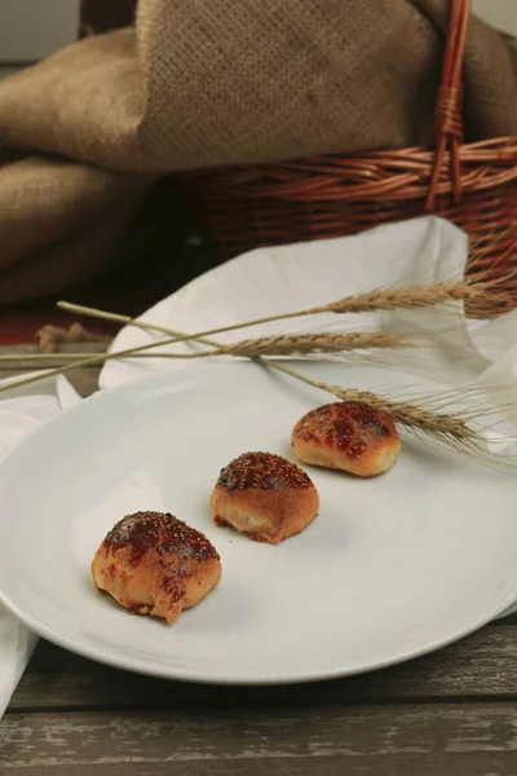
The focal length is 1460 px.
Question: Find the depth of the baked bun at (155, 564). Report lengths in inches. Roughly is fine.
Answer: approx. 28 inches

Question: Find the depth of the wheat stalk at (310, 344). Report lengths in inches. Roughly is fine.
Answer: approx. 36 inches

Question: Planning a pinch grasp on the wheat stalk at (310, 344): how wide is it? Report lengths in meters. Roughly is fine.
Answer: approx. 0.01 meters

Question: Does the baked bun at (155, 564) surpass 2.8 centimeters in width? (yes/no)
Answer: yes

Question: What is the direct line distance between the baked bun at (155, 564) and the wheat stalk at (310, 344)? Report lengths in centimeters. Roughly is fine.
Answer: approx. 26 centimeters

